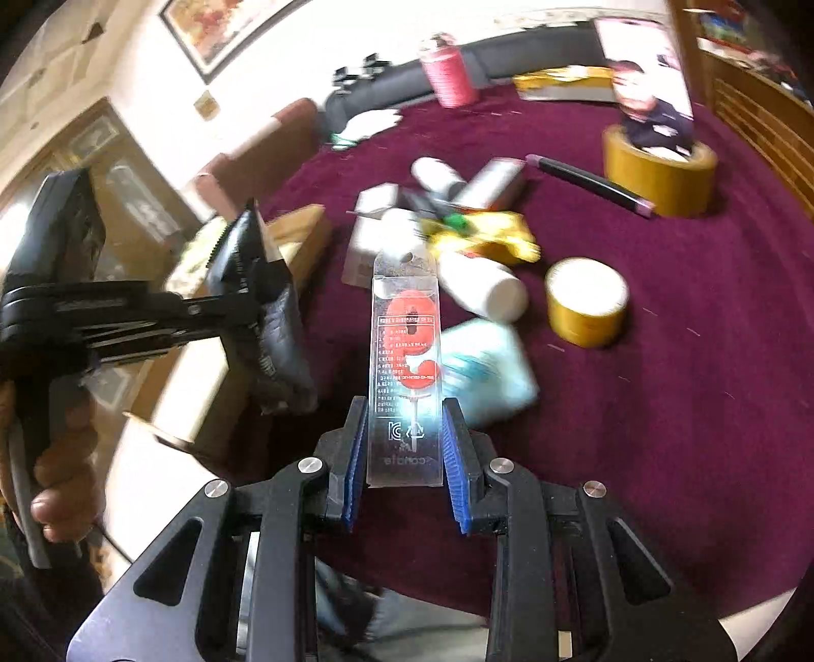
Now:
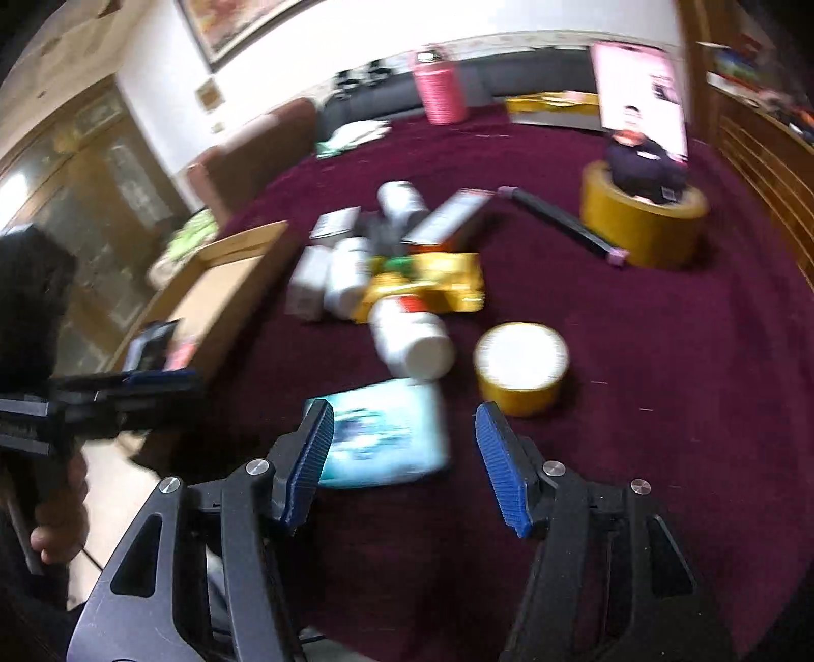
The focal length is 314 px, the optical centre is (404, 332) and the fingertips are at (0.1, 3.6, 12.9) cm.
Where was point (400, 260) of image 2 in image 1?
[456, 221]
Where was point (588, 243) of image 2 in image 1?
[617, 197]
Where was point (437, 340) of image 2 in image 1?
[513, 282]
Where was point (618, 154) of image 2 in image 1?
[633, 117]
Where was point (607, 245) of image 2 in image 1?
[635, 198]
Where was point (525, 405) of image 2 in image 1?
[598, 331]
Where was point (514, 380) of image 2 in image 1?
[587, 308]
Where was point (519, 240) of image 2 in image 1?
[556, 200]
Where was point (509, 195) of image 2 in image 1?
[536, 163]
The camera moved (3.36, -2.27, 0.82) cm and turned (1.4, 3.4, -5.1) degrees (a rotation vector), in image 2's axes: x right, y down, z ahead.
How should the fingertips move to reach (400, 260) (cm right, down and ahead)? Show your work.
Same point in image 1: (456, 221)
Lens distortion: too large to triangulate
Estimated depth ≈ 21.1 cm
Right of the camera = (x - centre x) * depth / focal length = (400 - 404) * 21.1 / 314 = -0.3 cm
Down from the camera = (y - centre y) * depth / focal length = (260 - 332) * 21.1 / 314 = -4.8 cm
From the fingertips = (right, down, depth) - fingertips = (-0.3, -4.8, 21.1) - (0.1, 3.6, 12.9) = (-0.4, -8.4, 8.2) cm
Would the fingertips close on that exact spot? no
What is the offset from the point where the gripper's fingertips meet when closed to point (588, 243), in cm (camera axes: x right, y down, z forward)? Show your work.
Same point in image 1: (617, 197)
Lens distortion: too large to triangulate
Estimated depth ≈ 20.0 cm
Right of the camera ≈ 13.9 cm
Down from the camera ≈ -6.7 cm
From the fingertips = (right, down, depth) - fingertips = (13.9, -6.7, 20.0) - (0.1, 3.6, 12.9) = (13.8, -10.3, 7.1) cm
Would the fingertips close on that exact spot? no
